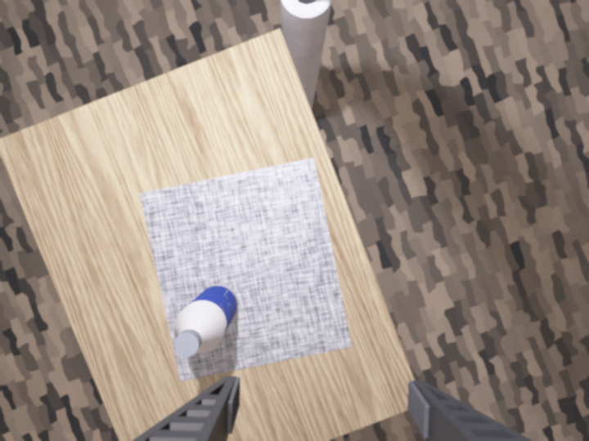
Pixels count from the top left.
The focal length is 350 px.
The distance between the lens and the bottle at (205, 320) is 0.459m.
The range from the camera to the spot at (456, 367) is 1.378m.
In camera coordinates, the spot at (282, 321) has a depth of 0.611m.
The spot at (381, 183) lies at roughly 1.351m from the camera.
